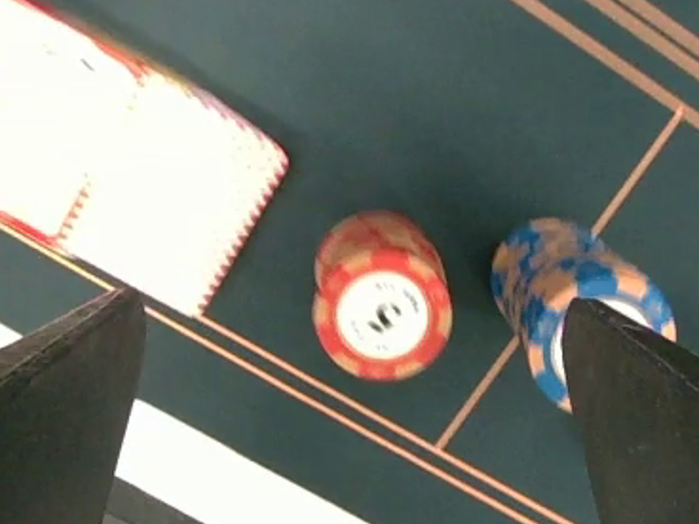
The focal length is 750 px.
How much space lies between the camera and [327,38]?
0.24 metres

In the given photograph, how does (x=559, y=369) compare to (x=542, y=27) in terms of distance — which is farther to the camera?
(x=542, y=27)

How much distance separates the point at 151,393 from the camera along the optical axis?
0.912 ft

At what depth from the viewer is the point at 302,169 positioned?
0.827ft

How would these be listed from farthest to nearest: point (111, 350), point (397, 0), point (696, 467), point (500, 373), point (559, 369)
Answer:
point (500, 373) > point (397, 0) > point (559, 369) > point (111, 350) > point (696, 467)

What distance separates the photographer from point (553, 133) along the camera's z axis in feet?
0.81

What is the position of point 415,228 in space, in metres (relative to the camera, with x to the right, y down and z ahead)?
(0.022, -0.011, 0.251)

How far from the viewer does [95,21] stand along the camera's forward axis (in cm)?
23.8

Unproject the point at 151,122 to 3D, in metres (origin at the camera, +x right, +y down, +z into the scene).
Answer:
(-0.061, -0.043, 0.228)

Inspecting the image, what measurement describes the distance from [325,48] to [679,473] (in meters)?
0.18

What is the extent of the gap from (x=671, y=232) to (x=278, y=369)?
14.7 cm

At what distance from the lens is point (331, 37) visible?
0.784ft

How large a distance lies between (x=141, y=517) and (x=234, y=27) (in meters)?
0.19

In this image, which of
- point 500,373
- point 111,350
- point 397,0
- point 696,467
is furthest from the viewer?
point 500,373

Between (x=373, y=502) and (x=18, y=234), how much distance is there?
16.3 centimetres

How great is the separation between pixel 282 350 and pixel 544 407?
0.10 m

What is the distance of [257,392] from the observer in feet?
0.91

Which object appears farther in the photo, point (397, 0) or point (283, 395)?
point (283, 395)

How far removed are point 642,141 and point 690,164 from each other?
0.062 ft

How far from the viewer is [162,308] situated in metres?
0.27

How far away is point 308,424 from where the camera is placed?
28.1 cm

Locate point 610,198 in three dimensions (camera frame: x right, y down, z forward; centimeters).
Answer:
(9.0, -2.2, 25.4)

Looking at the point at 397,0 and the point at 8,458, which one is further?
the point at 397,0
